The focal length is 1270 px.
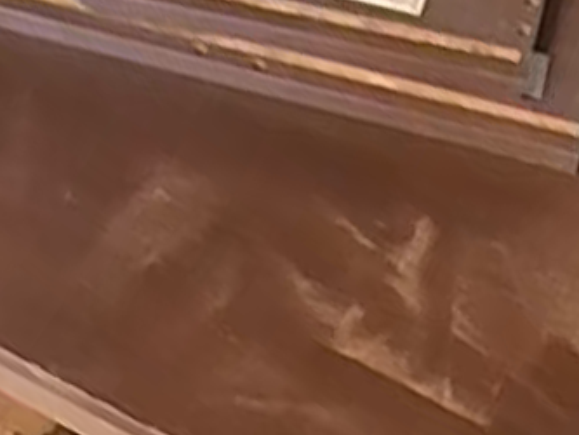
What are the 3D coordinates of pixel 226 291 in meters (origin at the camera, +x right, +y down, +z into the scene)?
(-0.036, 0.044, 0.757)

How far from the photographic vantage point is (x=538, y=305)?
74.9 cm

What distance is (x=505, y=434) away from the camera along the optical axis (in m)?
0.697

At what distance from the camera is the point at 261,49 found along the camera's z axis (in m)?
0.871

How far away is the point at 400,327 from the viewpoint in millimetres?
740

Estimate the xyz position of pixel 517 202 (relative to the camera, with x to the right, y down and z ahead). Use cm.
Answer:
(14.5, -1.0, 80.1)

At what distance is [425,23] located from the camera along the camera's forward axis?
2.851ft

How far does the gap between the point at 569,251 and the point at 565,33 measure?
182 mm

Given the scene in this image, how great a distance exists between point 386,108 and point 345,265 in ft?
0.422

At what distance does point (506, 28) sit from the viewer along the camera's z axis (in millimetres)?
857

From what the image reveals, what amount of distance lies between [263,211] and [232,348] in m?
0.103

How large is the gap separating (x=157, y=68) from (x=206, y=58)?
0.032m

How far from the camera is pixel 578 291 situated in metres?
0.756

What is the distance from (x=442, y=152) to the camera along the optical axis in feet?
2.711

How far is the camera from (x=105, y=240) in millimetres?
780

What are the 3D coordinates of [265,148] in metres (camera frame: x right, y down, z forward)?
(-0.014, -0.043, 0.828)

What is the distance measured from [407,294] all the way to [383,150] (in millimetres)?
116
